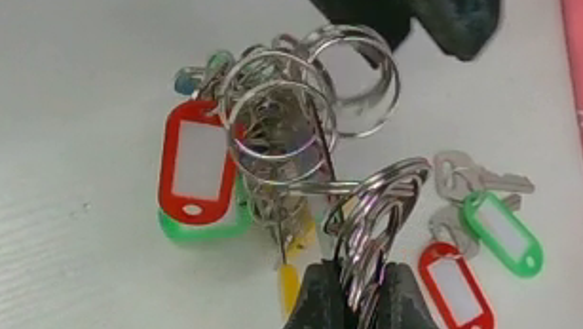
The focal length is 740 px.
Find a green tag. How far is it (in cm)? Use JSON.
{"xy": [492, 221], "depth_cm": 34.1}
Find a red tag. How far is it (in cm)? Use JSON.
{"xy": [445, 272], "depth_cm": 32.7}
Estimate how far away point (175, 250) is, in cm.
28.6
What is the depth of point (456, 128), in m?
0.354
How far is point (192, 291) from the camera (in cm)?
28.4
